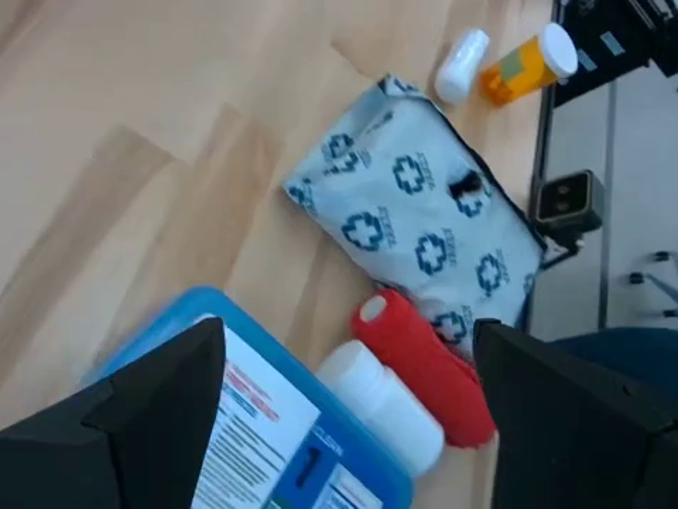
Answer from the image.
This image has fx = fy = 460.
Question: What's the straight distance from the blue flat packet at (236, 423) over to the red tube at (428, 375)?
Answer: 126mm.

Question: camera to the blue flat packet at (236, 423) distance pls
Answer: 194mm.

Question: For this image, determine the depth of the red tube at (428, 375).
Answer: 274mm.

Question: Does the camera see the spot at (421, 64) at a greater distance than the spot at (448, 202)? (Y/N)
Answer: Y.

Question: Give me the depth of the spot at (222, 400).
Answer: 192mm.

